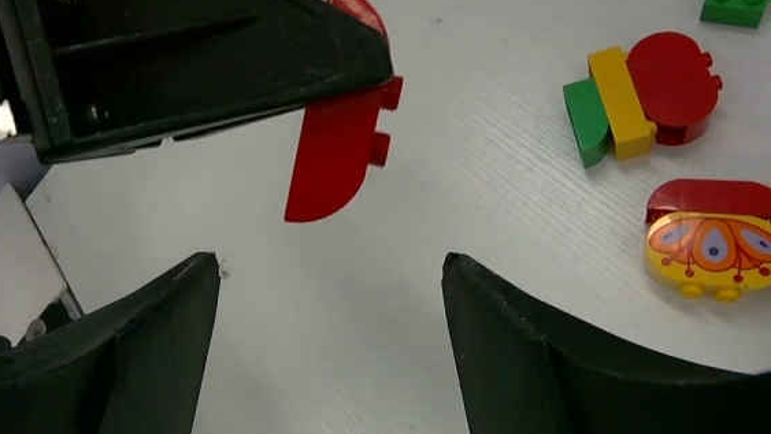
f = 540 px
<question>Are the fingers to the left of the yellow brick at <632, 130>? Reply YES or NO.</question>
<answer>YES.</answer>
<question>which way would the red round-topped brick at <678, 88> have to go, left or right, to be in the middle of the frame horizontally?</question>
<answer>Left.</answer>
